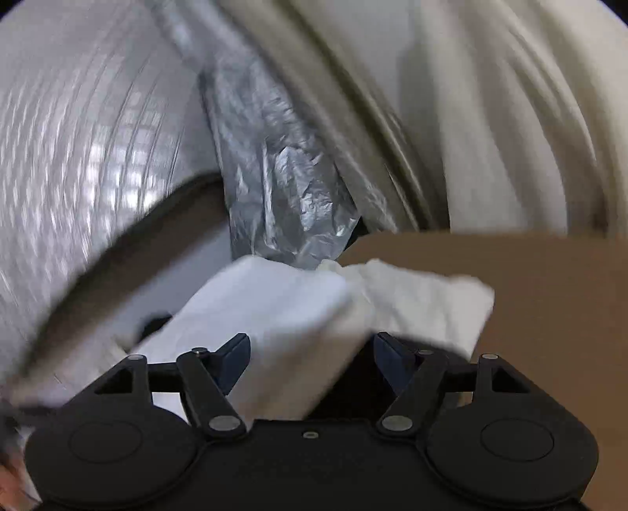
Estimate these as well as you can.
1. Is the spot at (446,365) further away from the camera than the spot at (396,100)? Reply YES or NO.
NO
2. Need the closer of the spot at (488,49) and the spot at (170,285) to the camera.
the spot at (488,49)
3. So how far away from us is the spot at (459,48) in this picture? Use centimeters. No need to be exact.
40 cm
